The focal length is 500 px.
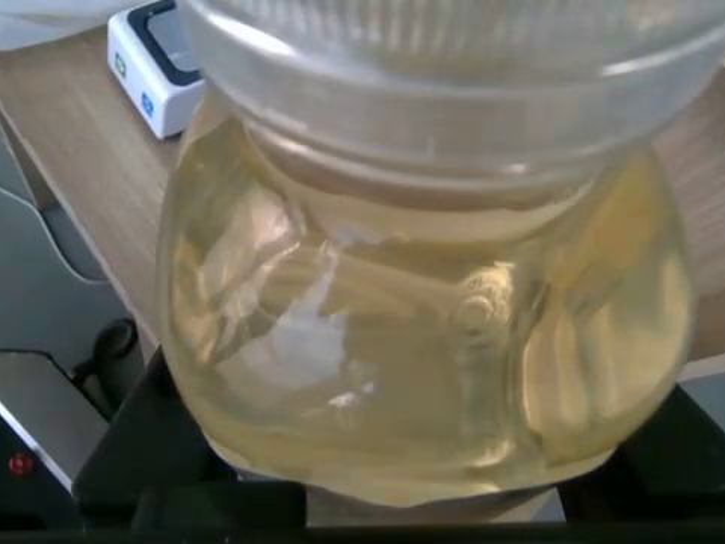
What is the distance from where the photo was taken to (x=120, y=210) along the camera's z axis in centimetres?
39.8

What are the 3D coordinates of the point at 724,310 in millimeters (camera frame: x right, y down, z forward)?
(349, 37, 496)

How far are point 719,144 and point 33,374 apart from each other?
94.2 centimetres

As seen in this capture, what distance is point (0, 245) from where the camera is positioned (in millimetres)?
1037

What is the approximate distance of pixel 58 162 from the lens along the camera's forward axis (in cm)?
39.8

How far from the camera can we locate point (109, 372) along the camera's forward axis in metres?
1.004

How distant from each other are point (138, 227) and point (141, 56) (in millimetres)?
136

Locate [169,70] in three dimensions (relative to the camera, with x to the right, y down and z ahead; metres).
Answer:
(-0.153, -0.161, 0.387)

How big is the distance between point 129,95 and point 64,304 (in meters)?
0.768

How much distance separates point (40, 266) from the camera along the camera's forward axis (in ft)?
3.436

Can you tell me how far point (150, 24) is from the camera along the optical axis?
0.398m

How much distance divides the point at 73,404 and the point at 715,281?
885mm

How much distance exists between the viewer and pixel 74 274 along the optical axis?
3.493 ft

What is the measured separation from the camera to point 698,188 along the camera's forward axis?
1.676 ft

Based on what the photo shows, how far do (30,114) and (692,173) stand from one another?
2.032ft

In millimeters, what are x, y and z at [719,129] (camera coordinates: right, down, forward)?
(331, -133, 476)

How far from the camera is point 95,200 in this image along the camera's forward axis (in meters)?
0.395
